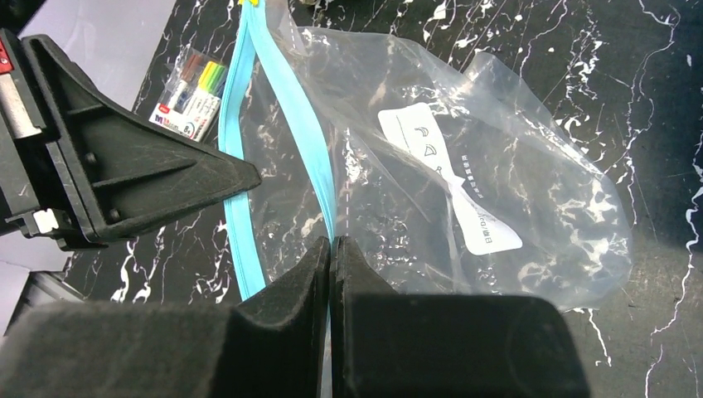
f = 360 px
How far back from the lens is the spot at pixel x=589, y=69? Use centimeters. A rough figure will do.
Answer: about 32cm
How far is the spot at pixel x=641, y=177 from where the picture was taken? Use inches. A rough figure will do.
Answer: about 11in
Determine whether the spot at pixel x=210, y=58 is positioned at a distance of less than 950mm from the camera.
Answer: yep
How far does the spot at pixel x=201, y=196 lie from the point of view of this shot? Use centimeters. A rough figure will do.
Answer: about 19cm
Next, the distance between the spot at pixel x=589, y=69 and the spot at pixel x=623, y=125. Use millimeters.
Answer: about 60mm
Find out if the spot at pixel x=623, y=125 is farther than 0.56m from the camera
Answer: nope
